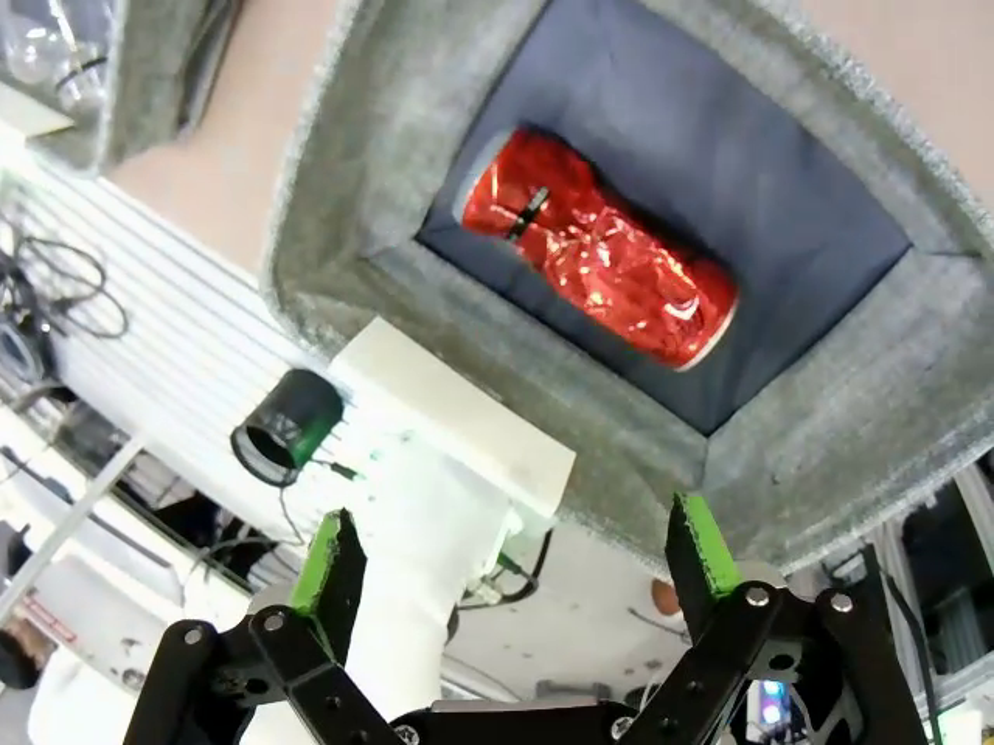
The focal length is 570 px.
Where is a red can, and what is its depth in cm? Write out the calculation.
Location: (536, 197)
Edge pixels: (486, 164), (721, 334)
Size in pixels = sqrt((721 - 486)**2 + (334 - 164)**2) = 290 px
Physical size ~ 12.1 cm
Depth = focal length * physical size / size in pixels = 570 * 12.1 / 290 = 23.8 cm
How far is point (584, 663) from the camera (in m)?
2.008
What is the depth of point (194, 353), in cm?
60.5
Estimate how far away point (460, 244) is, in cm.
29.0
